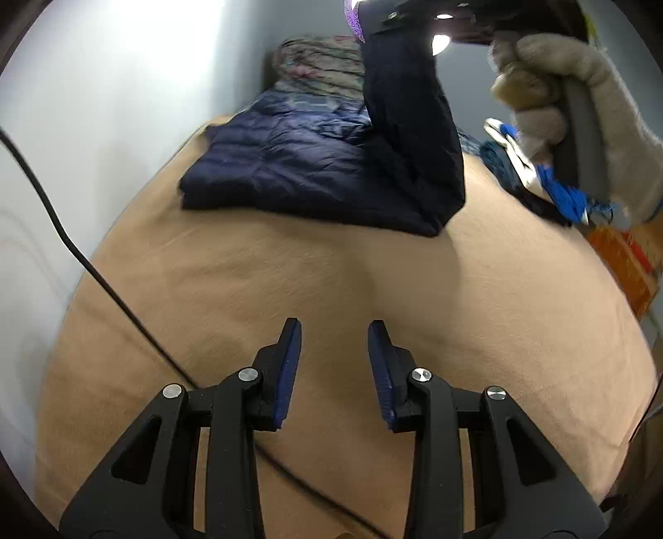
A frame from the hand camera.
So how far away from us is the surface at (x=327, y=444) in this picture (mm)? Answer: Roughly 117 mm.
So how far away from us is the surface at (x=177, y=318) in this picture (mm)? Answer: Roughly 158 mm.
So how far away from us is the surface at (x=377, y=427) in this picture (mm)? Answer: Roughly 128 mm.
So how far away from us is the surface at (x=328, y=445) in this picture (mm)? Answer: Roughly 117 mm.
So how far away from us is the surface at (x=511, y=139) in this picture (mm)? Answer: Roughly 416 mm.
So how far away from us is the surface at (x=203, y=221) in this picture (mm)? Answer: Roughly 234 mm.
